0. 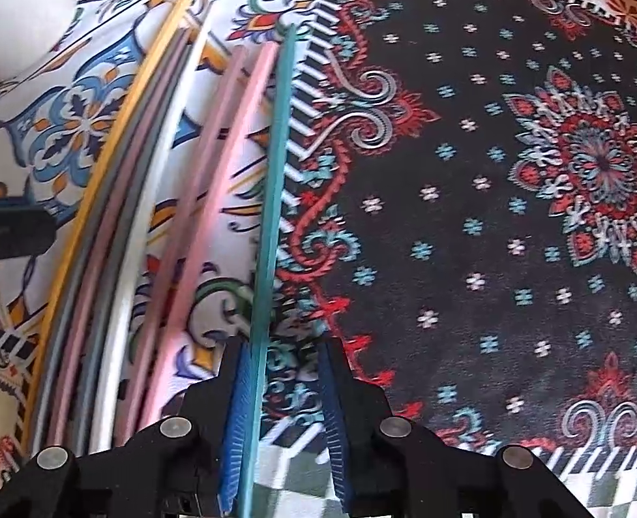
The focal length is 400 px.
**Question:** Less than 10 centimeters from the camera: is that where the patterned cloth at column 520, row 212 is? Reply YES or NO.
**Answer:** NO

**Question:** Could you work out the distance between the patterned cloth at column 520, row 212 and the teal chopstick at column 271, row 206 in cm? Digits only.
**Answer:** 9.5

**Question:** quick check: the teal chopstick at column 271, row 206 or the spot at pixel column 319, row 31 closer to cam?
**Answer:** teal chopstick at column 271, row 206

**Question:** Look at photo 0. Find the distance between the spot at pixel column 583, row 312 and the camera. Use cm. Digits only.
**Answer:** 13.0

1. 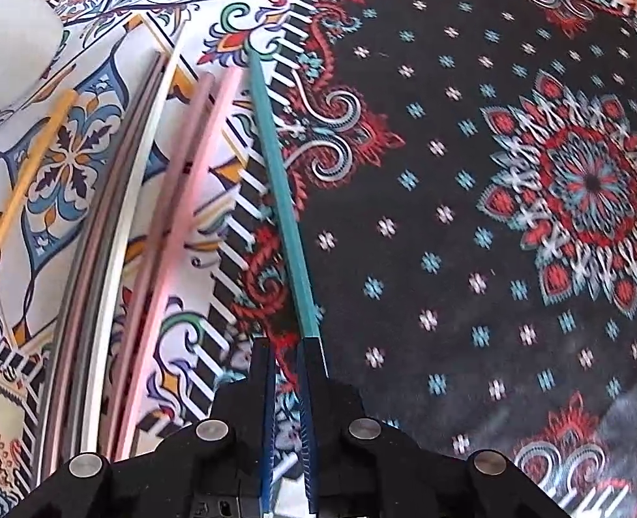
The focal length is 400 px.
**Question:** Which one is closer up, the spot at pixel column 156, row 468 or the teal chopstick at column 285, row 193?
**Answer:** spot at pixel column 156, row 468

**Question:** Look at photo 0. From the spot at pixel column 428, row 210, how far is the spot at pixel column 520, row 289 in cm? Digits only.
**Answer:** 4.5

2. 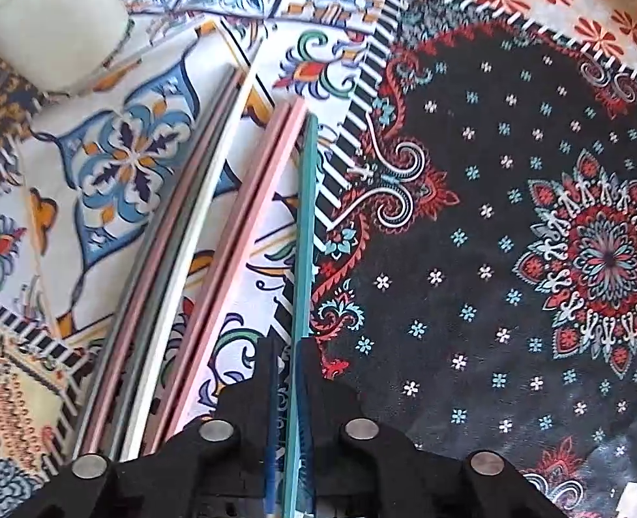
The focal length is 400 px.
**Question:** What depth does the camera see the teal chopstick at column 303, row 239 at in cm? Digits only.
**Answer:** 16.7

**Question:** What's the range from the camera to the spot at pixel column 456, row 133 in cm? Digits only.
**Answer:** 17.6

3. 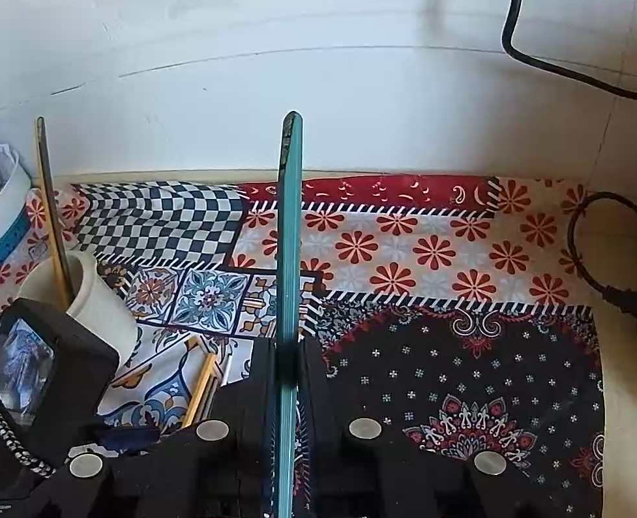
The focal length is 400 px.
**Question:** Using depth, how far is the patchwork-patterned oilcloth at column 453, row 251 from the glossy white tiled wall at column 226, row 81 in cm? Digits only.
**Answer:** 25.6

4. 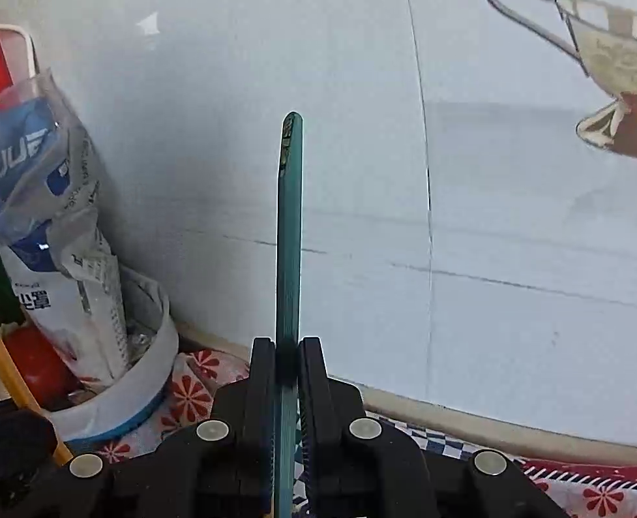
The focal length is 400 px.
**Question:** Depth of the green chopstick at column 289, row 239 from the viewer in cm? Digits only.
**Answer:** 12.5

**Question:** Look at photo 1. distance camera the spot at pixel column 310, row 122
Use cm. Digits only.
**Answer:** 16.8

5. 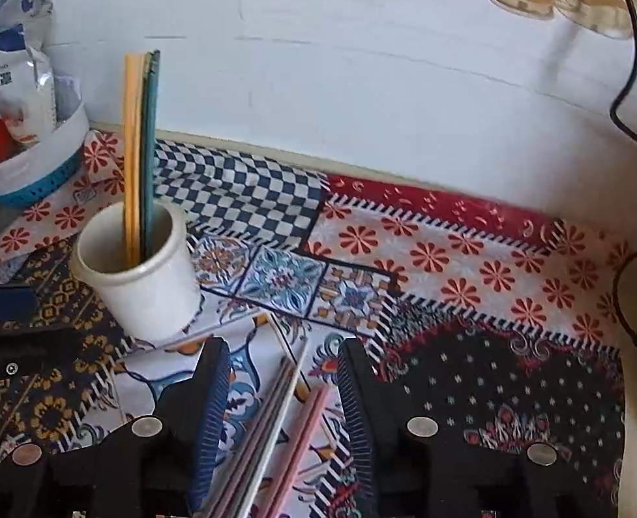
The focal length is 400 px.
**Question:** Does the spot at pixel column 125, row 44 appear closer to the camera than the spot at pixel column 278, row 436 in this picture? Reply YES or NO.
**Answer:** NO

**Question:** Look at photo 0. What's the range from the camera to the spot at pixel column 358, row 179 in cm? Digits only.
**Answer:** 14.7

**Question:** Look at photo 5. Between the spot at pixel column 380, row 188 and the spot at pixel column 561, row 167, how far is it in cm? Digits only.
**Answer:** 18.4

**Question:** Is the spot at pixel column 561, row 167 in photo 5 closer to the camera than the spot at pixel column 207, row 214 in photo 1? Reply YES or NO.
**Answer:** NO

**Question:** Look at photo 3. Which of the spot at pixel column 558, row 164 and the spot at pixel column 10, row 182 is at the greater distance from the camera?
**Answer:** spot at pixel column 10, row 182

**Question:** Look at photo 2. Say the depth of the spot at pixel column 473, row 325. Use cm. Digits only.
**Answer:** 15.7

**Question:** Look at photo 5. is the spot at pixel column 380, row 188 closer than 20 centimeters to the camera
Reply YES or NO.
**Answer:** NO

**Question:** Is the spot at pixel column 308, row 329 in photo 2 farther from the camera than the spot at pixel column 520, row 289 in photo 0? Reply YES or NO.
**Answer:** YES

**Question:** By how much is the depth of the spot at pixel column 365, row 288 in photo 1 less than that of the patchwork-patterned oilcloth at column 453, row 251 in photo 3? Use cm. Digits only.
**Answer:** 20.9

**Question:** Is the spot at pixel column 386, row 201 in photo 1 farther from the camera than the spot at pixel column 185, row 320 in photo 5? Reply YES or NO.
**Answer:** NO

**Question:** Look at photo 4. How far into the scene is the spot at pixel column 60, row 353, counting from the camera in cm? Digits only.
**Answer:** 26.9

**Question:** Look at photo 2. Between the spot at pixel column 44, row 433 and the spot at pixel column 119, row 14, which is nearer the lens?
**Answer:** spot at pixel column 44, row 433

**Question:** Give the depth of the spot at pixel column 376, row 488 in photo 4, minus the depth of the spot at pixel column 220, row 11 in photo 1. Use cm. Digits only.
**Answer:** -12.5

